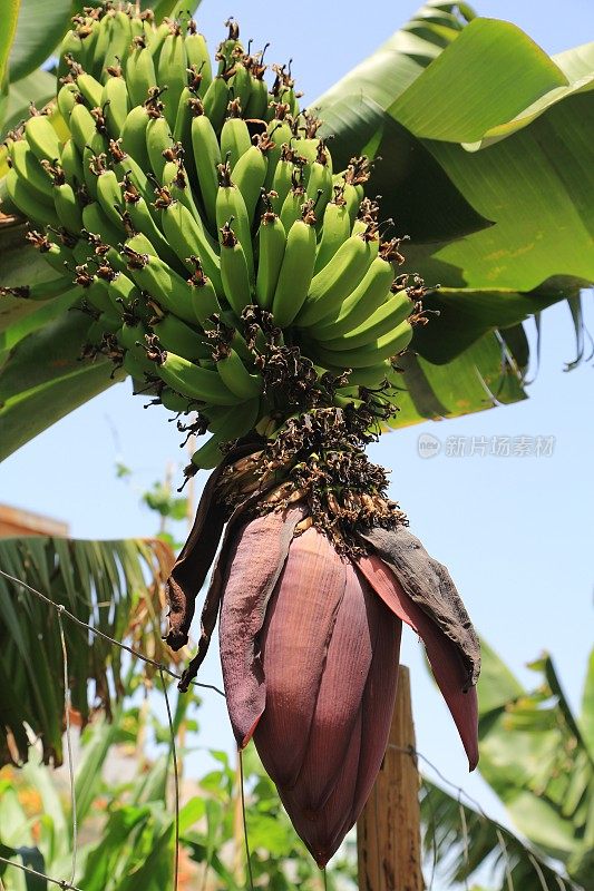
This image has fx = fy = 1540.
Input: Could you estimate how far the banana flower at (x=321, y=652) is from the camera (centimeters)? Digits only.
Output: 115.9
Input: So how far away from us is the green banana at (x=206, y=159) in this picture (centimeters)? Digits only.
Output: 139.5
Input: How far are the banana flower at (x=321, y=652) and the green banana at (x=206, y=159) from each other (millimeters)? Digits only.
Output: 488
